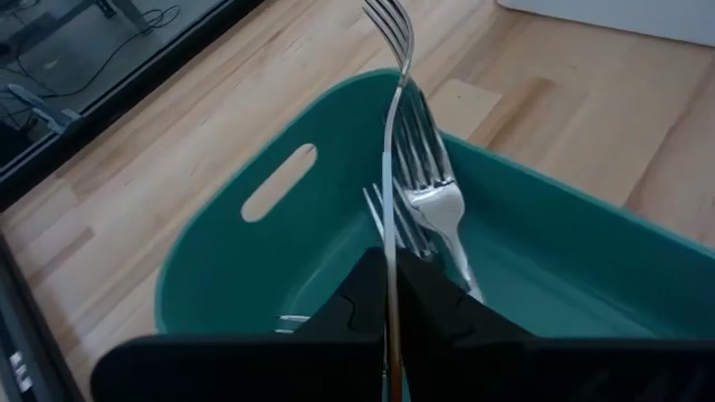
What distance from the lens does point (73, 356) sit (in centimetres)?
21.1

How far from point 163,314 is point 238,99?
223 millimetres

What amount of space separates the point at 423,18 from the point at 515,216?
21.5 cm

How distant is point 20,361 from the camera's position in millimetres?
200

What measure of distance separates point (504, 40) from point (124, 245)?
313 mm

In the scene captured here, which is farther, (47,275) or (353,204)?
(47,275)

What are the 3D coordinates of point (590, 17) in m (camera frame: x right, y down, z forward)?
(0.165, -0.134, 0.256)

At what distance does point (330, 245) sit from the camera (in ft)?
0.68

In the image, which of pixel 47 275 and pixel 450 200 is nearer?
pixel 450 200

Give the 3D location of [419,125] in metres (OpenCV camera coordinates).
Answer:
(0.028, -0.036, 0.167)

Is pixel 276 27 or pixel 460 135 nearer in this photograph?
pixel 460 135

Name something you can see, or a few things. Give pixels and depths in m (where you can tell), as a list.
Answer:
- held fork (389, 181)
- teal tray (223, 268): 0.154 m

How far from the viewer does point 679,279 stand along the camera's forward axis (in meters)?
0.13

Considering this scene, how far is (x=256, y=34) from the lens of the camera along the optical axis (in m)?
0.35

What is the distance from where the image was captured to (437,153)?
17.0cm

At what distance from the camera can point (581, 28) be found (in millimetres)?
262

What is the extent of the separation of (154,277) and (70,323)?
0.06 m

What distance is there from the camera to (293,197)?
0.18m
